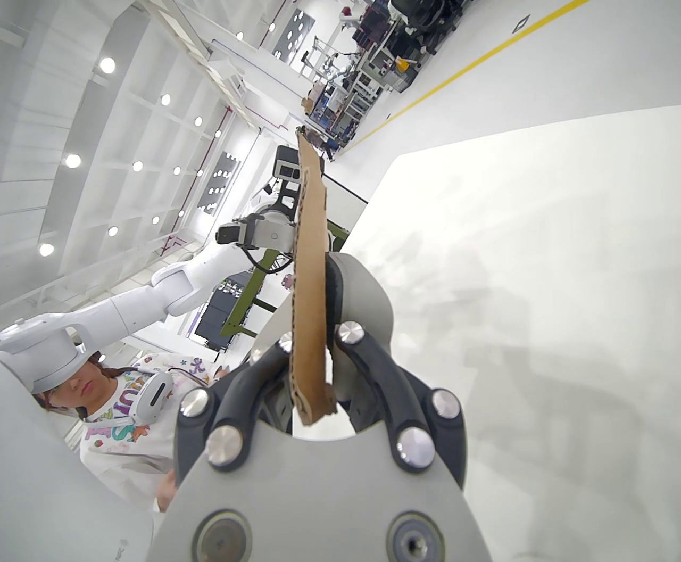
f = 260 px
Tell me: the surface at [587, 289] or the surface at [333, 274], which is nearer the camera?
surface at [333, 274]
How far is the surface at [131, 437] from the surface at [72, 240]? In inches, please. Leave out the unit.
190
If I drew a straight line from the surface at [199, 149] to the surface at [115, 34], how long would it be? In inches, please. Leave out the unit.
99
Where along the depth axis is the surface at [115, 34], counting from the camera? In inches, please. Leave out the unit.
111
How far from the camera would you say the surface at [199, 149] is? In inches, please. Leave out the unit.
209
